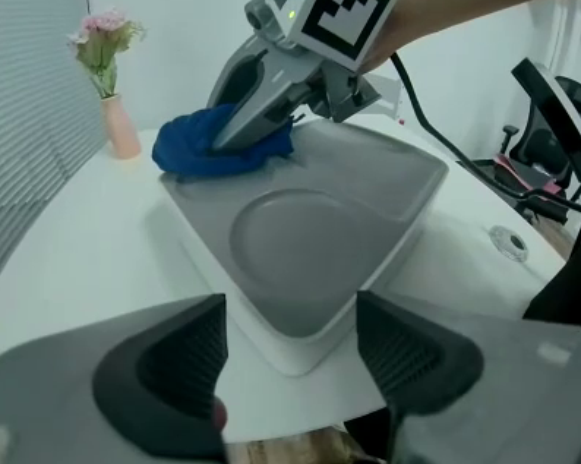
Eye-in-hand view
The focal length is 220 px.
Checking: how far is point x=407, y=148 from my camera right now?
about 9.1 inches
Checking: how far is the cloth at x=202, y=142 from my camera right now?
about 6.8 inches
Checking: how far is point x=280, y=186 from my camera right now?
about 7.3 inches
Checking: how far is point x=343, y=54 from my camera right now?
about 4.3 inches
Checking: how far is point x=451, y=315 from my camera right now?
about 3.0 inches
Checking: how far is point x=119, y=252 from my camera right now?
about 9.0 inches
